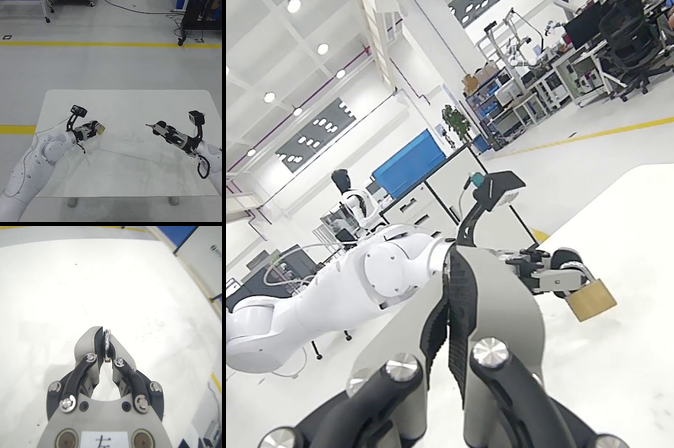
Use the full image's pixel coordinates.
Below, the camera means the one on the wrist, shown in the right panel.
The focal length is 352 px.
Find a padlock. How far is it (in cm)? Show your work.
Position in the image: (591, 300)
Endpoints: (572, 309), (609, 291)
Span in the image = √((609 - 572)² + (309 - 291)²) = 41 px
Actual span ≈ 4.2 cm
Depth = focal length · actual span / span in the image = 352 · 4.2 / 41 = 36.1 cm
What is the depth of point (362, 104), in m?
5.978
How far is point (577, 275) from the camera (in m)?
0.379
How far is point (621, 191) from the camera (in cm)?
64.3
